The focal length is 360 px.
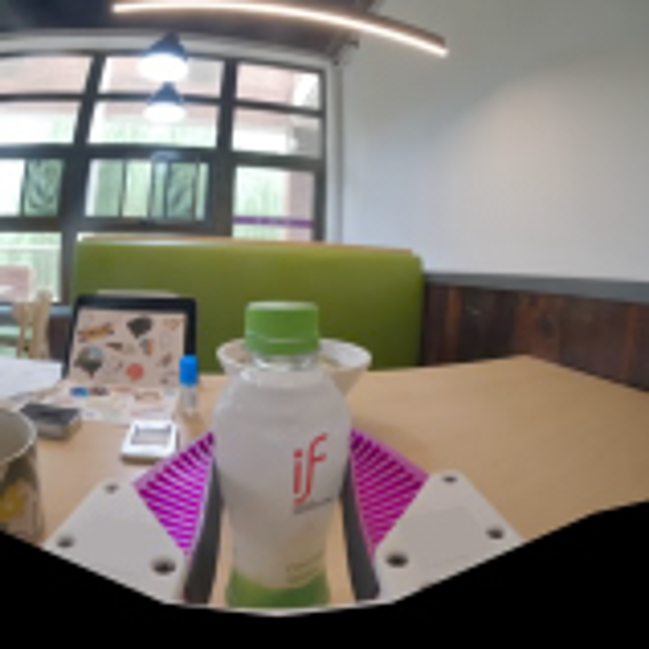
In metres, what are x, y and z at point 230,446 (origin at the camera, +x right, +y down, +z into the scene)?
(-0.030, 0.041, 0.111)

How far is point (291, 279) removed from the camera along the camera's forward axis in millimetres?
1224

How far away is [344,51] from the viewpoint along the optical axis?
100.98 inches

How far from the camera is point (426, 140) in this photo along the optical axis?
1.66 metres

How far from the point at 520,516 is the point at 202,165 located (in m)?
3.18

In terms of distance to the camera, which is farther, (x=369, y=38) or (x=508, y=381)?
(x=369, y=38)

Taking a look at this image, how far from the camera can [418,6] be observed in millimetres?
1390

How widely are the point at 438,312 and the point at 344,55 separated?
2700mm

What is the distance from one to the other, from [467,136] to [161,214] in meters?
2.43

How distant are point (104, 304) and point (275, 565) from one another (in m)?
0.60

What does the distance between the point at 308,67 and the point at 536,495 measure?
146.83 inches

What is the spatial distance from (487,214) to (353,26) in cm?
87.8

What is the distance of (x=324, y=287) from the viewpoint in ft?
4.14

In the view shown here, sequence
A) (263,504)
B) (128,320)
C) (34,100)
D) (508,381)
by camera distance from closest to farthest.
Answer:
1. (263,504)
2. (128,320)
3. (508,381)
4. (34,100)

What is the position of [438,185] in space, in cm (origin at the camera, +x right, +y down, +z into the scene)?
(58.3, -66.5, 161.0)

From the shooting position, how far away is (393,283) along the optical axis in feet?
4.41

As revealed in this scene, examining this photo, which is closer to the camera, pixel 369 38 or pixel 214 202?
pixel 369 38

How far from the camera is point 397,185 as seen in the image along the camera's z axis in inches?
78.79

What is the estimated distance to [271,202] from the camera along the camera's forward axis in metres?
3.03

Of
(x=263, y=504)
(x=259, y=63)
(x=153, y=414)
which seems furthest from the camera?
(x=259, y=63)

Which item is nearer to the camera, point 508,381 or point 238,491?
point 238,491

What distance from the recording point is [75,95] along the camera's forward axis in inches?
81.50

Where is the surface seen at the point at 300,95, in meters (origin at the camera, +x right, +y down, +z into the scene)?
(-0.177, -2.209, 2.963)
